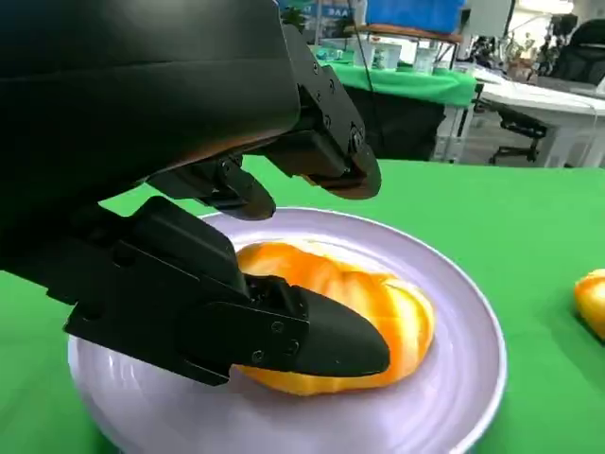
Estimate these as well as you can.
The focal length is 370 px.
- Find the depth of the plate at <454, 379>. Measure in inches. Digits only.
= 6.6
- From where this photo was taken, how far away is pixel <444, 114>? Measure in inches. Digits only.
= 35.9
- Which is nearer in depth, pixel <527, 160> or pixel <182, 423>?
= pixel <182, 423>
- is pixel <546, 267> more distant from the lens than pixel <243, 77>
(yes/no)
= yes
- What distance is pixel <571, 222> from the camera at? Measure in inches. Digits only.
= 14.4
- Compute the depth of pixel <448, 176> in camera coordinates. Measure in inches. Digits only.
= 18.6
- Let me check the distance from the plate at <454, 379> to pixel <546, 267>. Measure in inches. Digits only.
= 6.5
